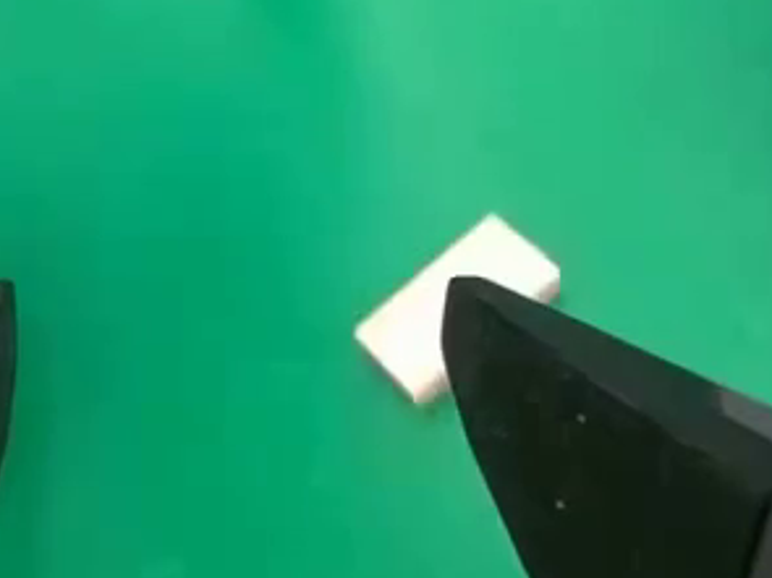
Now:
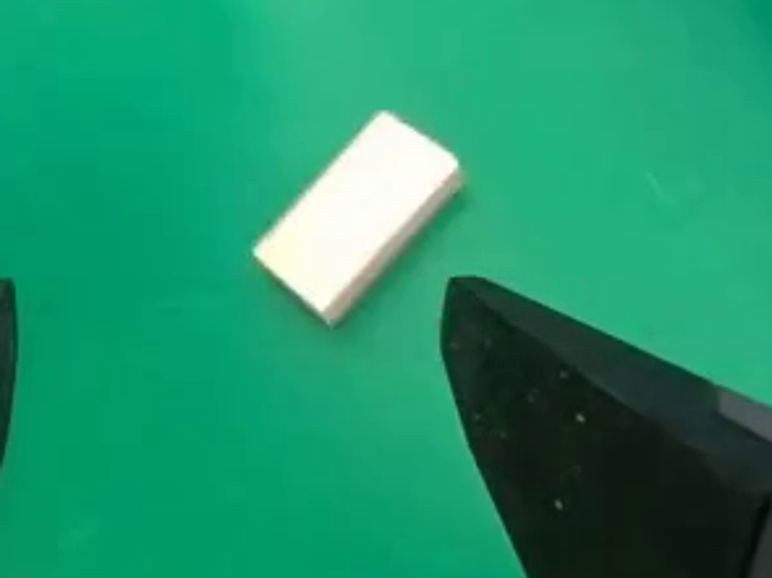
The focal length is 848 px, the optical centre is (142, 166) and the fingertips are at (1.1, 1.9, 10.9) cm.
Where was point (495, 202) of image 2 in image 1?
[590, 313]
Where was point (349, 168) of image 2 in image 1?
[454, 263]
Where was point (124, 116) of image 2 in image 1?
[244, 189]
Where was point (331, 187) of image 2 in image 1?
[434, 277]
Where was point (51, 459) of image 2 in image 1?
[141, 497]
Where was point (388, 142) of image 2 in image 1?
[492, 244]
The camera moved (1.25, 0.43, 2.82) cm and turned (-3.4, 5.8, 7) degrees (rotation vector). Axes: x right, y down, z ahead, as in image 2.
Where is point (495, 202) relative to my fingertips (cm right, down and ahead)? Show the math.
Match in image 1: (590, 313)
Lens distortion: small
Corrected for the turn = (590, 313) rotated by (3.4, -5.8, -7) degrees = (494, 209)
Parallax in y = 209 - 202 = 7 px, too small to triangulate
Depth ≈ 25.1 cm
Right of the camera = (x - centre x) · depth / focal length = (495 - 142) · 25.1 / 848 = 10.4 cm
Down from the camera = (y - centre y) · depth / focal length = (202 - 166) · 25.1 / 848 = 1.1 cm
Offset = (right, down, depth) - fingertips = (10.4, 1.1, 25.1) - (1.1, 1.9, 10.9) = (9.3, -0.8, 14.2) cm
Between the fingers? no
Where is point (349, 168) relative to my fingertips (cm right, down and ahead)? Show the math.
Match in image 1: (454, 263)
Lens distortion: small, but the shift is too small to rely on once the turn is undone
Depth ≈ 26.0 cm
Right of the camera = (x - centre x) · depth / focal length = (349 - 142) · 26.0 / 848 = 6.3 cm
Down from the camera = (y - centre y) · depth / focal length = (168 - 166) · 26.0 / 848 = 0.1 cm
Offset = (right, down, depth) - fingertips = (6.3, 0.1, 26.0) - (1.1, 1.9, 10.9) = (5.2, -1.8, 15.1) cm
Between the fingers? no
